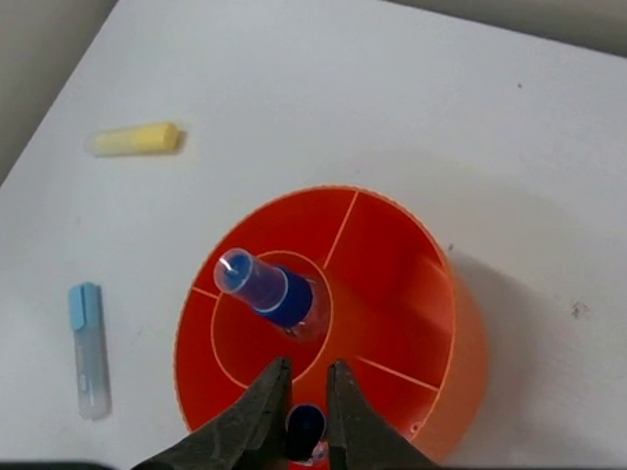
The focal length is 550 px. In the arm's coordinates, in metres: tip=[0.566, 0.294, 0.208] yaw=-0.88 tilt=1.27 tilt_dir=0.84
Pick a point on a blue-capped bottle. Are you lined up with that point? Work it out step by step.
Blue-capped bottle: pixel (285, 297)
Where the gripper would land if it went straight down: (463, 441)
Offset right in the image ≈ -0.034 m
Offset up in the image ≈ 0.042 m
Image right, in the arm's axes = (cos(yaw), sin(yaw)) = (cos(-0.88), sin(-0.88)) = (0.637, -0.771)
Image up, in the arm's axes = (-sin(yaw), cos(yaw)) = (0.771, 0.637)
Move = offset right * image right + offset up * image up = -0.034 * (0.637, -0.771) + 0.042 * (0.771, 0.637) = (0.011, 0.053) m
New position = tip + move = (0.566, 0.294) + (0.011, 0.053) = (0.577, 0.347) m
Length of the move = sqrt(0.011^2 + 0.053^2) = 0.054 m
Lined up (within 0.02 m)? 0.054 >= 0.02, so no
